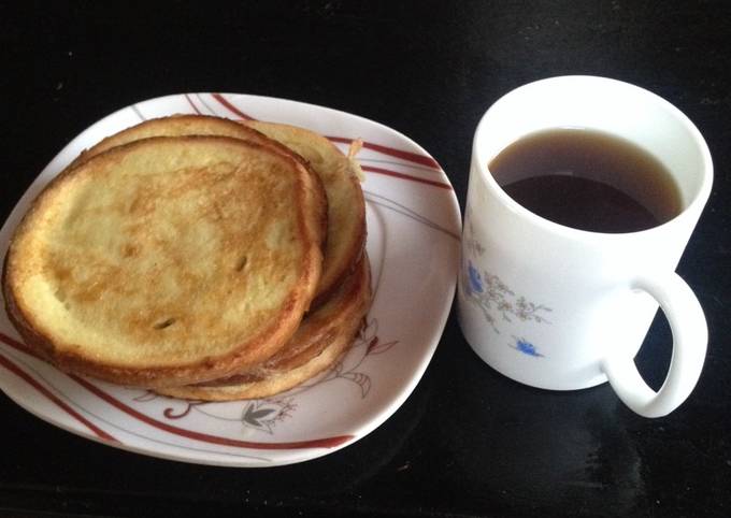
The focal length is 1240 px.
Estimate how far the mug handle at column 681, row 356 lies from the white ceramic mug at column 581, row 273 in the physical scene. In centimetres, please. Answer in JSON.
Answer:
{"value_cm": 4.2}
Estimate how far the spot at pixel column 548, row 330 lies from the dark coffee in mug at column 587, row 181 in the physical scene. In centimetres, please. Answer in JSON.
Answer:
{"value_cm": 5.9}
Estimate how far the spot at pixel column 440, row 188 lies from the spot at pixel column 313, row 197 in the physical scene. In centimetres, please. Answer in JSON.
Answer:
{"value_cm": 7.6}
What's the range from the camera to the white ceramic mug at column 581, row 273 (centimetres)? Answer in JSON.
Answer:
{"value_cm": 41.5}
